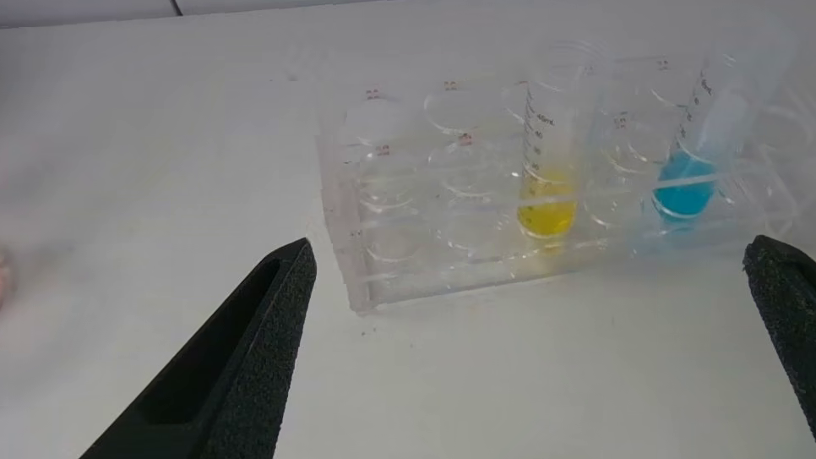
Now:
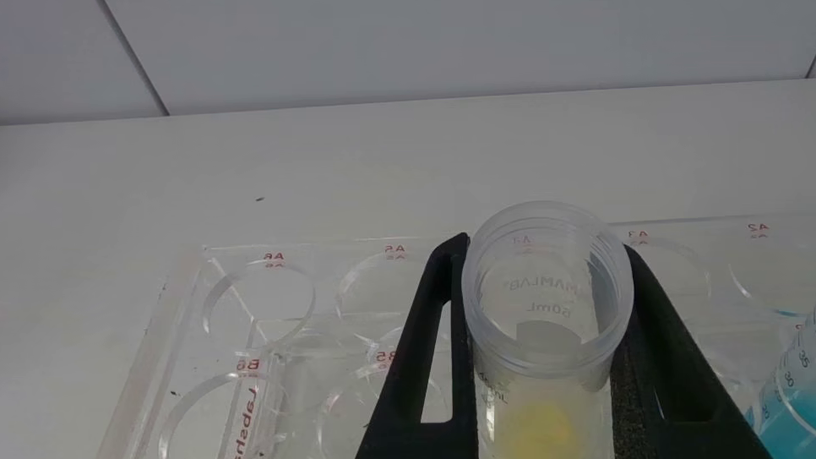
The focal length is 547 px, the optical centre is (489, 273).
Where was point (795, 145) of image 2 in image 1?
[684, 23]
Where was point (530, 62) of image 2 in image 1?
out of view
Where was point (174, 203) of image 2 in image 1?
[221, 84]
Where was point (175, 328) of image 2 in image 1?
[261, 171]
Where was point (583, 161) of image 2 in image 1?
[536, 39]
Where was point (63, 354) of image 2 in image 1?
[179, 195]
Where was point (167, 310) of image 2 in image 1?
[250, 159]
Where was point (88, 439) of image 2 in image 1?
[225, 244]
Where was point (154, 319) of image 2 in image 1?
[242, 167]
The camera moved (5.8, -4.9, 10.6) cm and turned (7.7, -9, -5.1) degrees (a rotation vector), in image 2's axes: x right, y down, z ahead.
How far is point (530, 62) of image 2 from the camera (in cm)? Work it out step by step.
In image 1: out of view, so can't triangulate
Estimated depth ≈ 32.2 cm
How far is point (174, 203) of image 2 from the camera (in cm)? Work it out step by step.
In image 1: (221, 84)
Lens distortion: small
With the camera's turn undone = (221, 84) rotated by (-7.7, 9, 5.1) degrees = (341, 154)
Disparity in x = 341 - 174 = 167 px
Pixels from centre = 341 - 489 = -148 px
Depth = (focal length × move right - pixels from centre × move ahead) / disparity = (547 × 5.8 - (-148) × 10.6) / 167 = (3172.6 - (-1568.8)) / 167 = 4741.4 / 167 = 28.4 cm
